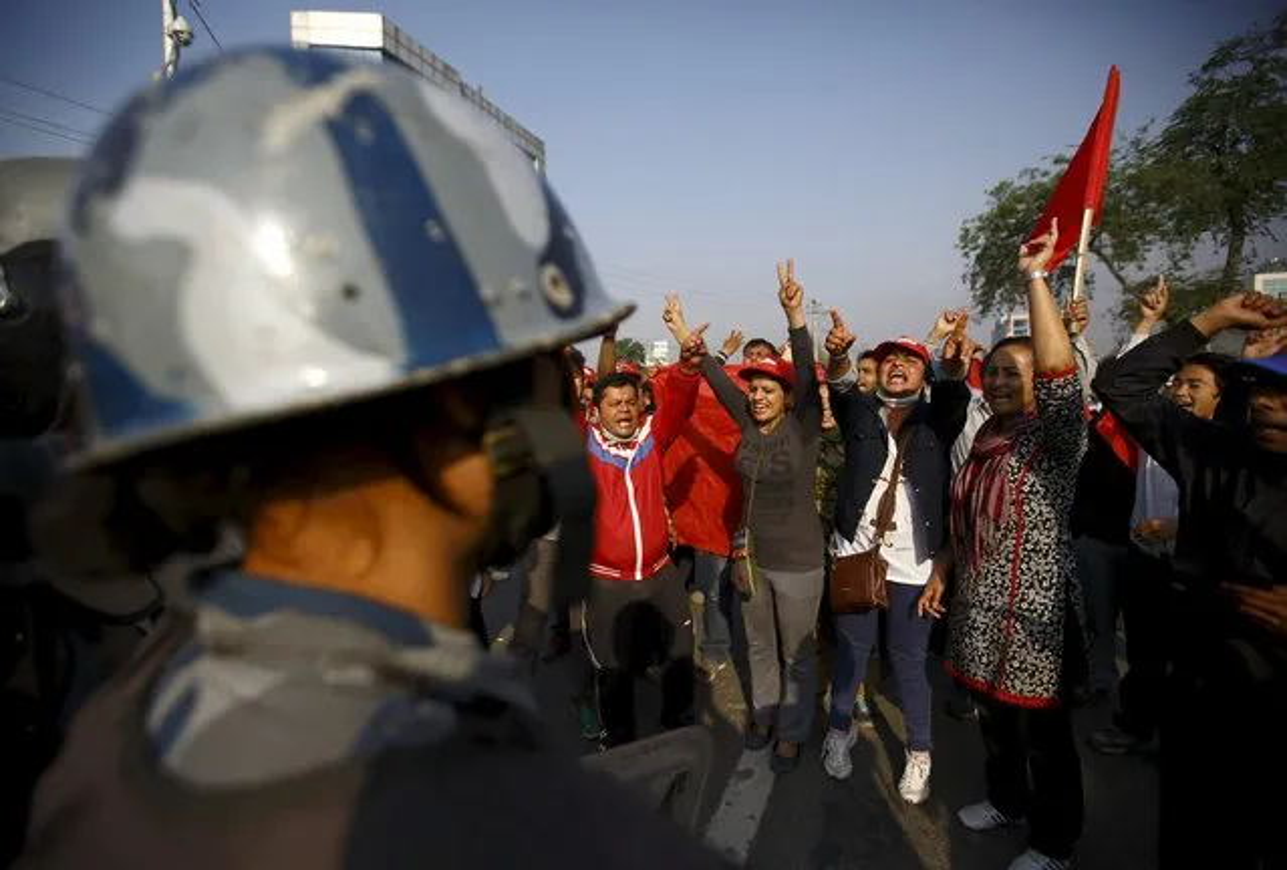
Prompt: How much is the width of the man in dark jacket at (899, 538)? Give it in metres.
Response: 0.44 metres.

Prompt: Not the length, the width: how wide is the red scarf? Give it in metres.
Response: 0.21 metres.

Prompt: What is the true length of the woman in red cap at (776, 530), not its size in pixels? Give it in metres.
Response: 2.07 metres.

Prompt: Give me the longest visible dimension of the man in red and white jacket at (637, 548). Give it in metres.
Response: 1.47 metres.

